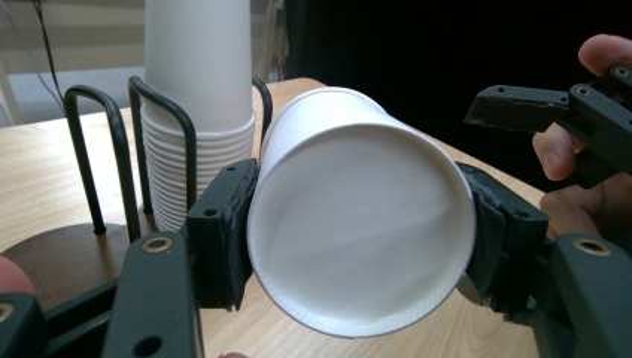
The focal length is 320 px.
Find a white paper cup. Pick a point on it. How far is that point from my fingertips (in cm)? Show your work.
Where the fingertips would meet: at (343, 200), depth ≈ 11.4 cm
White paper cup: at (361, 217), depth ≈ 8.2 cm
Ahead = object depth - fingertip depth = 8.2 - 11.4 = -3.2 cm
Right of the fingertips ≈ 0.2 cm
Down from the fingertips ≈ 0.2 cm
Total distance = sqrt(ahead^2 + right^2 + down^2) = sqrt((-3.2)^2 + 0.2^2 + 0.2^2) = 3.2 cm
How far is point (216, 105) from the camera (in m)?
0.195
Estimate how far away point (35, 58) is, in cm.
113.9
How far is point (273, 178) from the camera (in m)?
0.078
